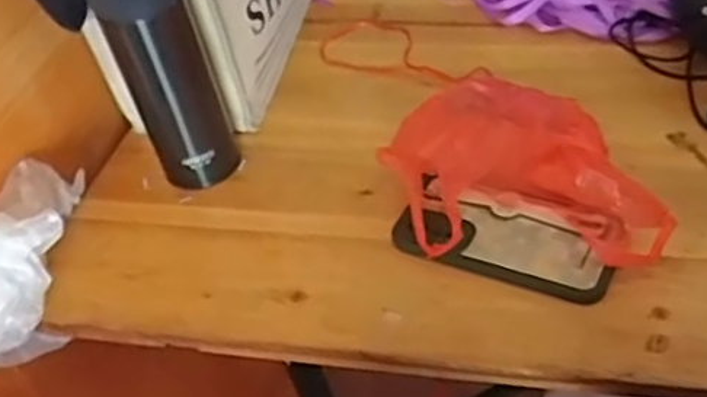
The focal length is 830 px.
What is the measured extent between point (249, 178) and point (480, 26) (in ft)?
0.929

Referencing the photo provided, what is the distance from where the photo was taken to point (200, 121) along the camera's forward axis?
0.694 m

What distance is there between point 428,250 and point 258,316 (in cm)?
13.0

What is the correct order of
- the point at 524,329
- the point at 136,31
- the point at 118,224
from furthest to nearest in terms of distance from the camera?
the point at 118,224
the point at 136,31
the point at 524,329

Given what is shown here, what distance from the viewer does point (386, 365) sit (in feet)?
1.866

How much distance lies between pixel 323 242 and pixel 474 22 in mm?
314

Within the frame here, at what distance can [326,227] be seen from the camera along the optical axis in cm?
66.1

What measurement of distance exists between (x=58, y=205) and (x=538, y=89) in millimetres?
413

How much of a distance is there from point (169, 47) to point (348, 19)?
0.925 feet

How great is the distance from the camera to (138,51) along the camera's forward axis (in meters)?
0.638

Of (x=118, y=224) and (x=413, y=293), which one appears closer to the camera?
(x=413, y=293)

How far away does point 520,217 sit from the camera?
611 millimetres

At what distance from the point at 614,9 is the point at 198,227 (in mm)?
431

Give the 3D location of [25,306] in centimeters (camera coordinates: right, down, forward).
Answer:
(-22.8, 7.5, 62.4)

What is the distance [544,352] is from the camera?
537 millimetres

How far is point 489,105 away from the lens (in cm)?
70.2

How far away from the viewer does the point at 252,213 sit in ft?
2.262

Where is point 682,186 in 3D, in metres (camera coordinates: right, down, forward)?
(0.255, -0.009, 0.620)

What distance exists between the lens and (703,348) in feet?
1.696

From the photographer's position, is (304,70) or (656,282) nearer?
(656,282)

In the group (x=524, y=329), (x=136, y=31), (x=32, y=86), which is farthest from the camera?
(x=32, y=86)

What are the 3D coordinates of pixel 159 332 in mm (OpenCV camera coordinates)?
(-137, 96, 623)
